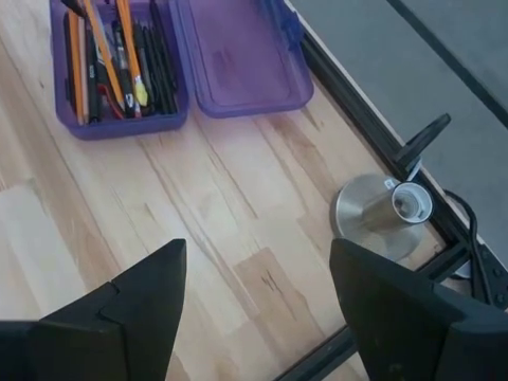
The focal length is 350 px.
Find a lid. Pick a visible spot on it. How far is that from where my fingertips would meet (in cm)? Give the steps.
Where the fingertips would meet: pixel (261, 250), depth ~ 10.9 cm
Lid: pixel (242, 33), depth ~ 45.0 cm
Ahead = object depth - fingertip depth = 45.0 - 10.9 = 34.1 cm
Right of the fingertips ~ 0.9 cm
Down from the fingertips ~ -22.6 cm
Straight-line distance = sqrt(ahead**2 + right**2 + down**2) = sqrt(34.1**2 + 0.9**2 + (-22.6)**2) = 40.9 cm
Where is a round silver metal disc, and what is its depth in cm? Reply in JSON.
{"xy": [393, 243], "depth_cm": 35.9}
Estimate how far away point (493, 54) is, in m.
1.720
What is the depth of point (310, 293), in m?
0.350
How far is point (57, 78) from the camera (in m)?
0.374
